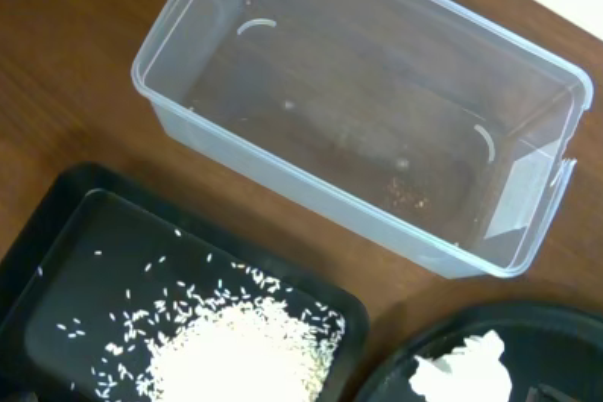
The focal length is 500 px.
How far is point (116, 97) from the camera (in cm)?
44.5
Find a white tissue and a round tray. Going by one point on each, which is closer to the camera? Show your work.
White tissue: at (462, 381), depth: about 37.9 cm
Round tray: at (570, 352), depth: about 43.2 cm
Depths: 37.9 < 43.2
Closer: white tissue
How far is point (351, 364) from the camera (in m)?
0.400
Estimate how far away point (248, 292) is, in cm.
41.5
